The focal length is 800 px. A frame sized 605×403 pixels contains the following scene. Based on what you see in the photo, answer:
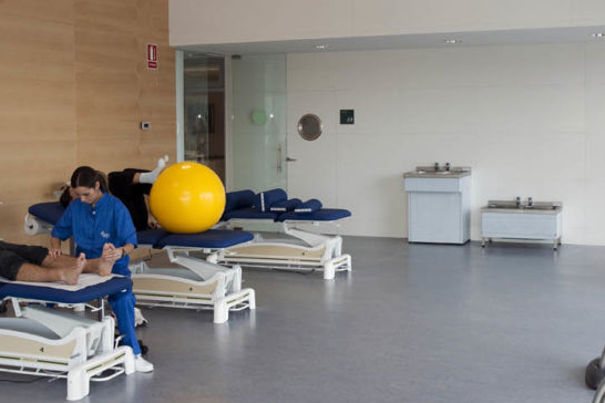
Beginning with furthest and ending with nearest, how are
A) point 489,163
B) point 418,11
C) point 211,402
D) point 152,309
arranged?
point 489,163, point 418,11, point 152,309, point 211,402

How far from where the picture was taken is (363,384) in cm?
458

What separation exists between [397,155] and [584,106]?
2.36 m

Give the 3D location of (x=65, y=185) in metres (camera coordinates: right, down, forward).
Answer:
(-2.22, -0.16, 7.58)

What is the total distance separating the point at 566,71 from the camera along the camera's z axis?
360 inches

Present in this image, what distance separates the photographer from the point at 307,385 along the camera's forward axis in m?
4.58

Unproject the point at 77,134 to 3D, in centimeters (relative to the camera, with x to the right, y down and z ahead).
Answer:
(-221, -66, 790)

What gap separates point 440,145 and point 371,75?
1274 mm

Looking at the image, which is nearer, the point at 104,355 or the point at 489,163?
the point at 104,355

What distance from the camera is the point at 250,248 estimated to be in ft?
26.6

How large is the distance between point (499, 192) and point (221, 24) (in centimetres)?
388

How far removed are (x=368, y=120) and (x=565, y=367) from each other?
585 cm

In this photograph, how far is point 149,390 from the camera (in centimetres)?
458

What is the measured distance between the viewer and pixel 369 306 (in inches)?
254

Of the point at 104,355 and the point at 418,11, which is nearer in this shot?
the point at 104,355

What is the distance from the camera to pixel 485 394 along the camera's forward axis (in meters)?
4.35

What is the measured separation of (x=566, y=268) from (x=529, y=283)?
87 centimetres

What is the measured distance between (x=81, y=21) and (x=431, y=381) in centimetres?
523

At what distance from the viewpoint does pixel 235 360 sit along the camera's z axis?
5.09 m

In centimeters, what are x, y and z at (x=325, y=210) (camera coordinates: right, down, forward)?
(24, 9, 818)

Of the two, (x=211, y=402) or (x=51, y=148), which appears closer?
(x=211, y=402)

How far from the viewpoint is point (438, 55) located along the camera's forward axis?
979 cm

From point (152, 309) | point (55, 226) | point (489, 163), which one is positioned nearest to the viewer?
point (55, 226)
